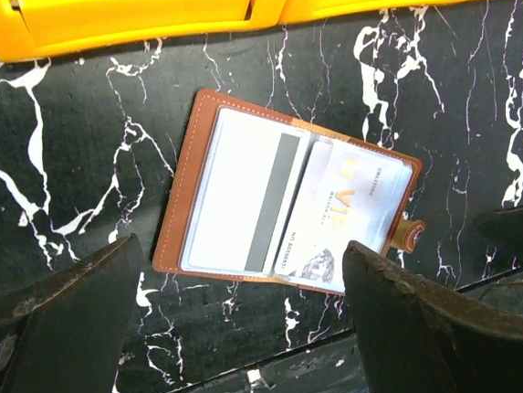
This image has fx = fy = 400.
Side to side, the width of the wallet is about 0.101 m.
The distance between the lens and the wallet is 0.237 m.
